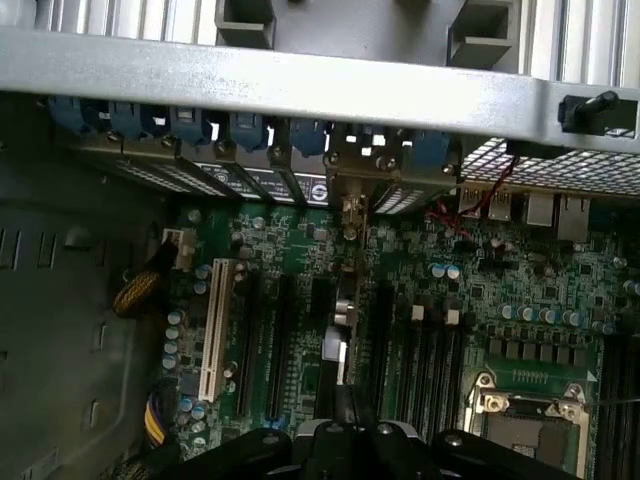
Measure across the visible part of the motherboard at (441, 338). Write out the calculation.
Actual size ≈ 27.5 cm
Edge pixels: (165, 332), (605, 342)
Size in pixels = √((605 − 165)² + (342 − 332)²) = 440 px
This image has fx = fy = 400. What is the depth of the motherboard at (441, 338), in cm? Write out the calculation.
Depth = focal length × actual size ÷ size in pixels = 400 × 27.5 ÷ 440 = 25.0 cm
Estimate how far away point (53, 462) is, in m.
0.167
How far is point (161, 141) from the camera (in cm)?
14.2
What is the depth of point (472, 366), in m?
0.244
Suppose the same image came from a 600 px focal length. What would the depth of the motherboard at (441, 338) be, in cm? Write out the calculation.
Depth = focal length × actual size ÷ size in pixels = 600 × 27.5 ÷ 440 = 37.5 cm
